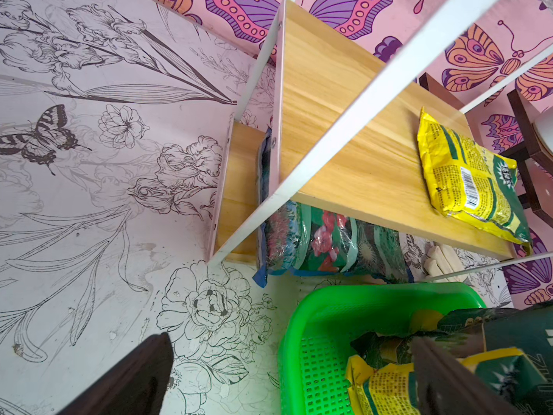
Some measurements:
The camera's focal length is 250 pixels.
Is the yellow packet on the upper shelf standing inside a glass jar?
No, it isn't.
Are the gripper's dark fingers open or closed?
The gripper is open, with its fingers spread apart.
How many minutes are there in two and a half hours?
150 minutes
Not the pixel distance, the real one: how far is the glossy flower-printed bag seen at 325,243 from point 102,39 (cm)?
The distance is about 41.5 centimeters.
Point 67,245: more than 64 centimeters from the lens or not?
no
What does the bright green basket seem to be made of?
It seems to be made of plastic.
